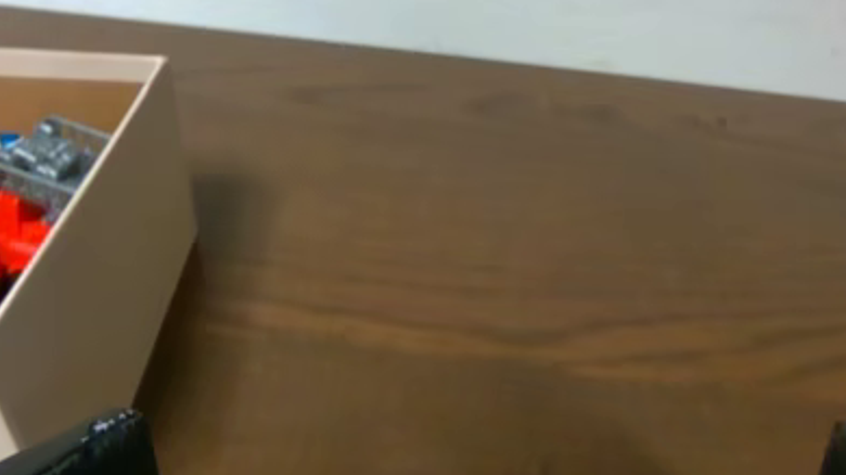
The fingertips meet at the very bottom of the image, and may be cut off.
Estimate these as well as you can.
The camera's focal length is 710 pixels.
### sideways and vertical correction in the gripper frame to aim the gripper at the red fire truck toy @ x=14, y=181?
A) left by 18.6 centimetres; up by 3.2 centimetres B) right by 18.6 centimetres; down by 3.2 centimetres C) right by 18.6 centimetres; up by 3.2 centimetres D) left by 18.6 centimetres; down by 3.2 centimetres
D

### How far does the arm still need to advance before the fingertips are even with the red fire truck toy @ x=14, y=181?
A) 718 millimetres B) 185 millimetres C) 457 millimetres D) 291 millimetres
B

